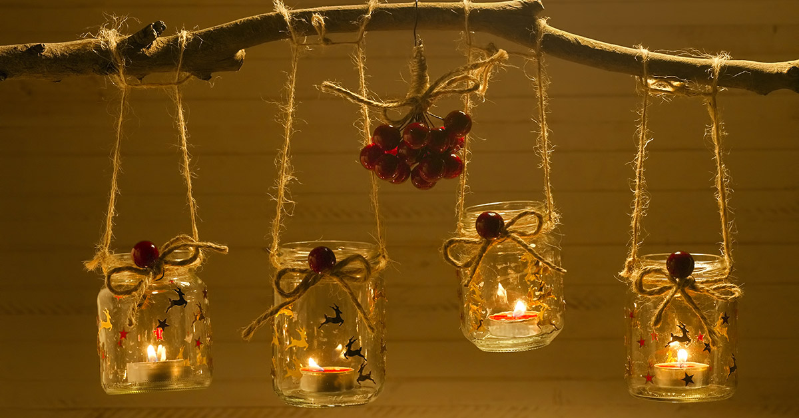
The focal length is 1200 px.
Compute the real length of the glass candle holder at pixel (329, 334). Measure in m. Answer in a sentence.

The true length of the glass candle holder at pixel (329, 334), not its pixel size, is 0.103m.

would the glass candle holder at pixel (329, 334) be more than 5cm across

Yes

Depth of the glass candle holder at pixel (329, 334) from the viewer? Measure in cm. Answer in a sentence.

The camera sees the glass candle holder at pixel (329, 334) at a depth of 75.2cm.

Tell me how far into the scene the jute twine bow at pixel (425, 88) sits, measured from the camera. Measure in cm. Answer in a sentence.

The range from the camera to the jute twine bow at pixel (425, 88) is 73.6cm.

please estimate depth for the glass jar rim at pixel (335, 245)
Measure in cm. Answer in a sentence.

Along the camera's viewing axis, the glass jar rim at pixel (335, 245) is 75.3cm out.

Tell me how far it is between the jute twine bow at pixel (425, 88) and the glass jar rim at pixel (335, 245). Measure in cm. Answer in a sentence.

Measured in 3D, the distance from the jute twine bow at pixel (425, 88) to the glass jar rim at pixel (335, 245) is 11.3cm.

